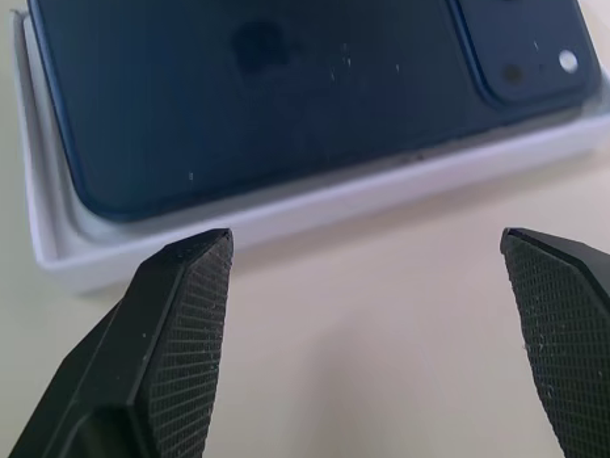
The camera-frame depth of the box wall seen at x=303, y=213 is 6 in.
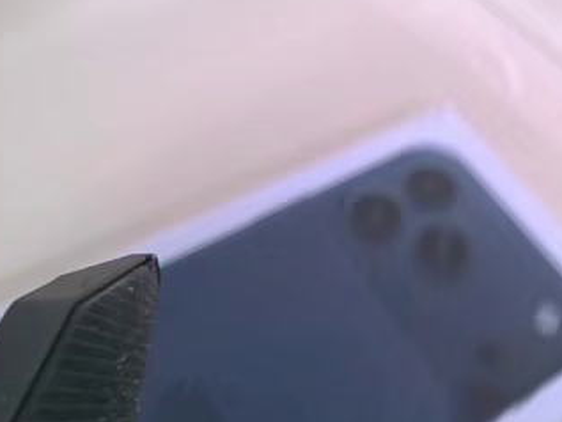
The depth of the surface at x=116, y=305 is 3 in.
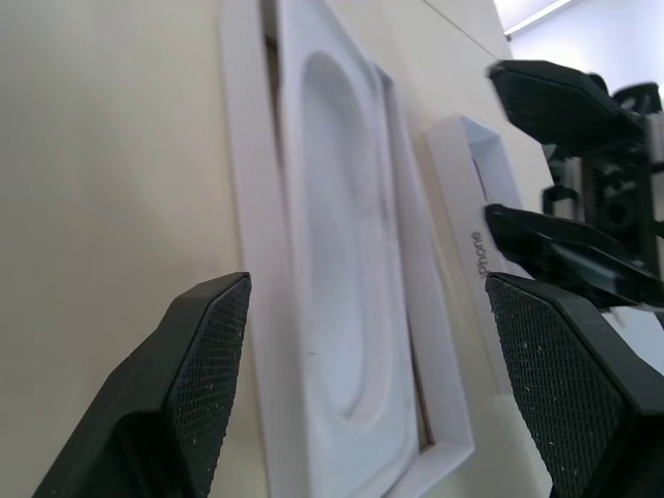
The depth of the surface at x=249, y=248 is 5 in.
